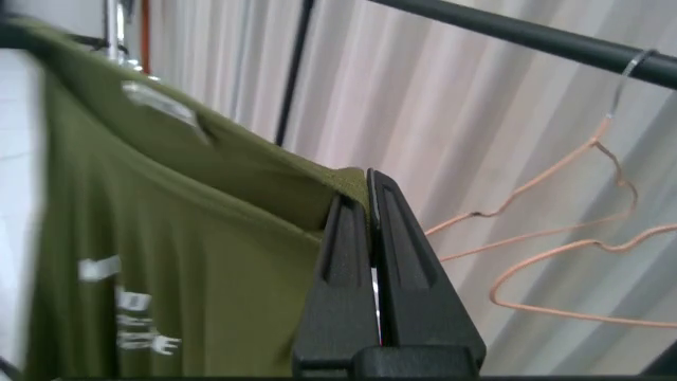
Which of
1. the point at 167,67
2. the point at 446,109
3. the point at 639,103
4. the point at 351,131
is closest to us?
the point at 639,103

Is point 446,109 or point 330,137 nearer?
point 446,109

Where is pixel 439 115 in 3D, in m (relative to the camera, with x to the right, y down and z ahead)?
(0.360, -0.260, 1.169)

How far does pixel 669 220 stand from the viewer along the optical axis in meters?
0.763

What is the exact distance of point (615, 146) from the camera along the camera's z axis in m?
0.826

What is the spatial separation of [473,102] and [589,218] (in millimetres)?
463

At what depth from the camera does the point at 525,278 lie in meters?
1.007

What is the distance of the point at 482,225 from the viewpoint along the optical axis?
1099 mm

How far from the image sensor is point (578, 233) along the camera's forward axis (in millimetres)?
901

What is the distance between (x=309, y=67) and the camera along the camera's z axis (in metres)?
1.568

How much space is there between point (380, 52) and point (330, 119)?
15.10 inches

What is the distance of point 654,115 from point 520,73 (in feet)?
1.070

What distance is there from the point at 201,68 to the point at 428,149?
179.4cm

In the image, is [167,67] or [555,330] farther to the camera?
[167,67]

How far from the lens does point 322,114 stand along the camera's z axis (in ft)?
5.272

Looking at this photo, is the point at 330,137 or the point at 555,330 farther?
the point at 330,137

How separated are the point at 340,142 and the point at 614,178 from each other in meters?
0.971

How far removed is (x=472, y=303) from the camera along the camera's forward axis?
1148 millimetres

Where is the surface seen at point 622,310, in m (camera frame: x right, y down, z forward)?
(0.714, 0.294, 0.832)

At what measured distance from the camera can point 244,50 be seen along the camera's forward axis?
183.9 centimetres

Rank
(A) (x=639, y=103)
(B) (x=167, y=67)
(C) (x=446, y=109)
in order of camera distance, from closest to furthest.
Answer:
(A) (x=639, y=103) → (C) (x=446, y=109) → (B) (x=167, y=67)

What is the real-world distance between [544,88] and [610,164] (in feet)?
0.855

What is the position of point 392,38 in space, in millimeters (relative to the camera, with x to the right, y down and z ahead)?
(216, -565, 1255)
